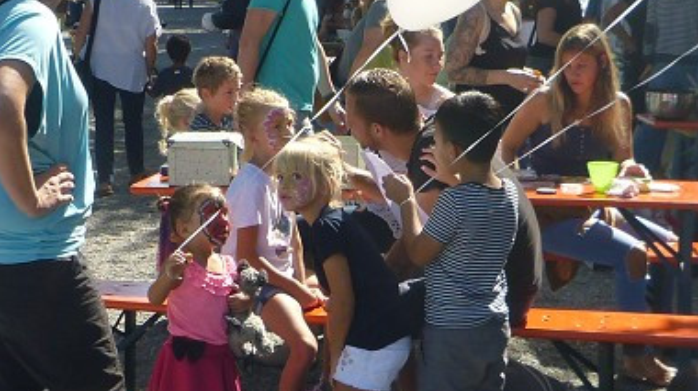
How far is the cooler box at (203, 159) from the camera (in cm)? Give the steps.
Edges: (166, 159), (239, 159)
Physical size ≈ 27.8 cm
Size in the image = 239 − 166 = 73 px
Focal length ≈ 1280 px
Depth = focal length × physical size / size in the image = 1280 × 27.8 / 73 = 487.5 cm
